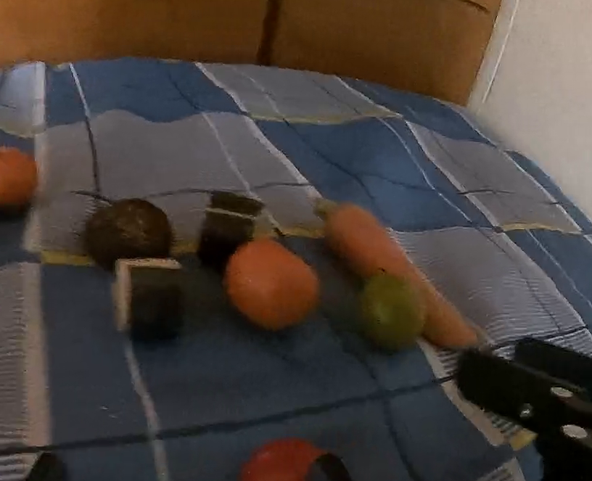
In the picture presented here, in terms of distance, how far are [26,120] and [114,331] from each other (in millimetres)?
226

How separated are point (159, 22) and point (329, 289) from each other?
1.271 feet

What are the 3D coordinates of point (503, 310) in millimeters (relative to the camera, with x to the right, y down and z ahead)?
(128, 34, 250)

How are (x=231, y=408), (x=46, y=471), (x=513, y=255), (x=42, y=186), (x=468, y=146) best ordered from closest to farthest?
(x=46, y=471) < (x=231, y=408) < (x=42, y=186) < (x=513, y=255) < (x=468, y=146)

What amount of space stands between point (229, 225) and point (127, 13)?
0.362m

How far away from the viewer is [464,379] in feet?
0.498

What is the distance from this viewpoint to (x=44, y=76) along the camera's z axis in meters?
0.352

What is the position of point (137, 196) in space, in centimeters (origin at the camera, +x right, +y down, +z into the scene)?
(-8.9, -2.8, 24.6)

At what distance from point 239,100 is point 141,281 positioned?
0.277 meters

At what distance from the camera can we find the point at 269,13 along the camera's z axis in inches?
19.67

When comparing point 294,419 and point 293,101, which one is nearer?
point 294,419

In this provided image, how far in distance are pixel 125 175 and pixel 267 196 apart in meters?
0.088

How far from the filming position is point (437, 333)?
21.2 centimetres

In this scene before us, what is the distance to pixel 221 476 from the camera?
0.129m

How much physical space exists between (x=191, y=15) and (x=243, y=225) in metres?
0.371

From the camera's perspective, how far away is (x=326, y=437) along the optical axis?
6.06 inches

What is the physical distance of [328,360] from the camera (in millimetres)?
187

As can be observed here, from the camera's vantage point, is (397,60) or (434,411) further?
(397,60)

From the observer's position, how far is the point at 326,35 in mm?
547

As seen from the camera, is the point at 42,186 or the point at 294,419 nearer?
the point at 294,419

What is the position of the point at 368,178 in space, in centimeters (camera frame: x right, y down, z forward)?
(5.4, -4.6, 32.3)

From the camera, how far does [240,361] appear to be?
17.4cm

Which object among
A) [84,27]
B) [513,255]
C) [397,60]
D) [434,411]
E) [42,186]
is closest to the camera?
[434,411]
